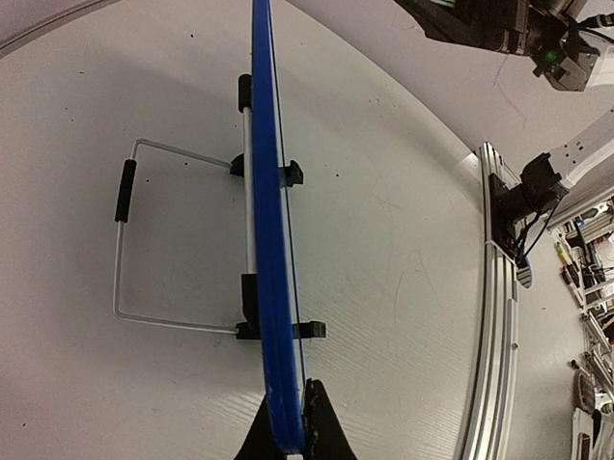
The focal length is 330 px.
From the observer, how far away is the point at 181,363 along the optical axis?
220 millimetres

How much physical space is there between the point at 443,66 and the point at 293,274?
562mm

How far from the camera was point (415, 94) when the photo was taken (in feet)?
2.167

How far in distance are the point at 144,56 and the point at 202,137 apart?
14.3 centimetres

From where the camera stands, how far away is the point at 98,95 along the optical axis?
27.2cm

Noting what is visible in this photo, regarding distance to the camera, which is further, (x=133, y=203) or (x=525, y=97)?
(x=525, y=97)

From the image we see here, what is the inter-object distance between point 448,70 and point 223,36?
1.507 feet

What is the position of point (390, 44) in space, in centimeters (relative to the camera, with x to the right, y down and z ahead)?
(17.4, -38.0, 58.9)

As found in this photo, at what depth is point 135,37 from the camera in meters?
0.328

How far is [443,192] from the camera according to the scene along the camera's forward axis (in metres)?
0.511

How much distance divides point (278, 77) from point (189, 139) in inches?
7.31

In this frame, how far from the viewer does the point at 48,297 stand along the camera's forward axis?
18.7 centimetres

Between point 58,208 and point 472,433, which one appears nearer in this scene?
point 58,208

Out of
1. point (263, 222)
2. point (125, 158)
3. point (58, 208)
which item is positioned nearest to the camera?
point (263, 222)

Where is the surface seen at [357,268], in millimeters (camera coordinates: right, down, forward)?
(54, 41, 347)

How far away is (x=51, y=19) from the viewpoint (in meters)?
0.275

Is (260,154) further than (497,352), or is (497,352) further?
(497,352)

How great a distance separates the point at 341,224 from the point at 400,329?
13.4 cm

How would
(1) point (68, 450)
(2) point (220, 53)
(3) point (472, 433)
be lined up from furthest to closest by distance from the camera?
(2) point (220, 53)
(3) point (472, 433)
(1) point (68, 450)

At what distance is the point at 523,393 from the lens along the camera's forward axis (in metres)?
0.402

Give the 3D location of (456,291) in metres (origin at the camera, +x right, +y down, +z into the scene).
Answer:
(0.207, 0.086, 0.419)

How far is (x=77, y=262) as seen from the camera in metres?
0.209

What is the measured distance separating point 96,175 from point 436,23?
11.95 inches
